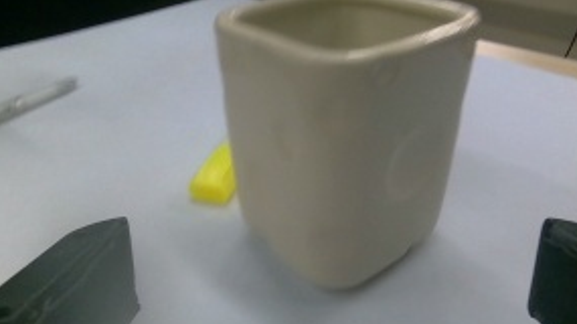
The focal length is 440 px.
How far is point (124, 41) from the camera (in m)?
0.496
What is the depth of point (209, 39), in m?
0.484
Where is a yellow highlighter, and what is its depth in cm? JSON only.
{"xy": [211, 183], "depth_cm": 24.7}
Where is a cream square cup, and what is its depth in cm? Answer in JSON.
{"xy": [347, 57], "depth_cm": 12.9}
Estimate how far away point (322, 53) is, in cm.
13.2
